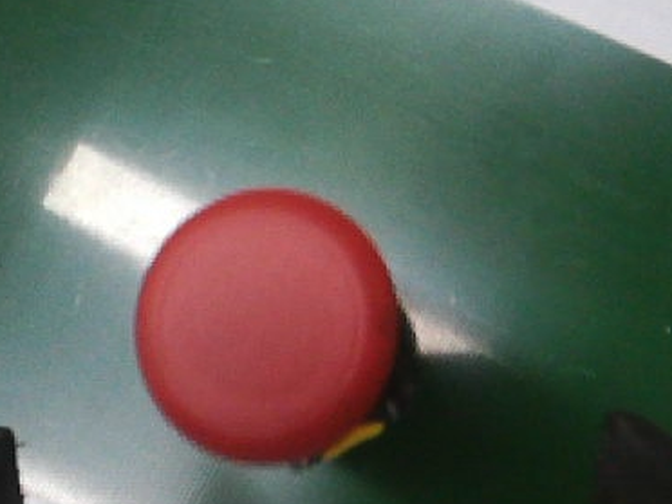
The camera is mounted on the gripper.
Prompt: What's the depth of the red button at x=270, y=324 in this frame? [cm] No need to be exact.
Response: 12cm.

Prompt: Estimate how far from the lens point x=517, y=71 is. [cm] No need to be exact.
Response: 20cm.

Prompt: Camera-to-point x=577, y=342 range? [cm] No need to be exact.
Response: 19cm.

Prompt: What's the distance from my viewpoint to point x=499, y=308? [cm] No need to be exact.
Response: 19cm.

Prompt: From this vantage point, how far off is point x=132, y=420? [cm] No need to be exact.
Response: 20cm.

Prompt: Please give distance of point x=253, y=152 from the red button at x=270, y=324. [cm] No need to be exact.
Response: 9cm.

